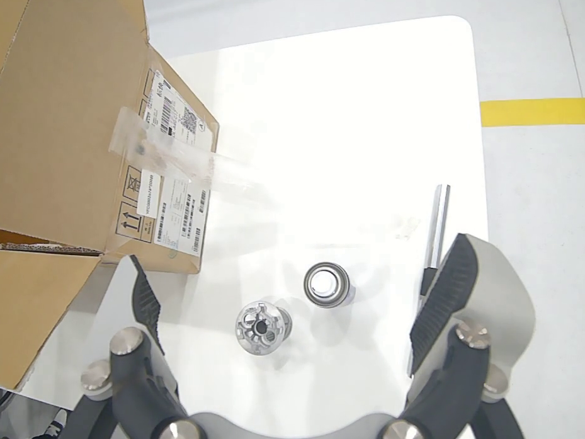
(1) Work out whether the can or the rod is the more distant one.
Solution: Looks like the rod.
(2) For a two-finger grasp, how wide is the can?
Solution: 4.2 cm, roughly.
(3) Kindly provide the distance between the can located at (326, 281) and the rod located at (436, 225).
Solution: 17.1 cm
